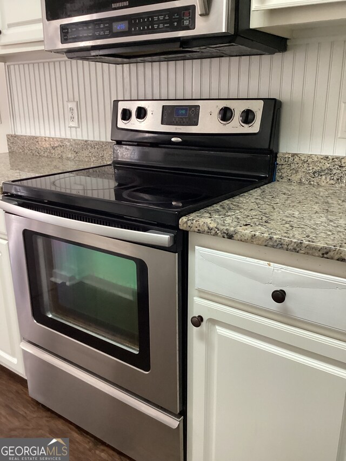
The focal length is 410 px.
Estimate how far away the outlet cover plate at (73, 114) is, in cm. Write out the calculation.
Edges: (72, 101), (74, 128)
Real span ≈ 12.8 cm
Apparent span = √((74 − 72)² + (128 − 101)²) = 27 px
Depth = focal length × real span ÷ apparent span = 410 × 12.8 ÷ 27 = 194.4 cm
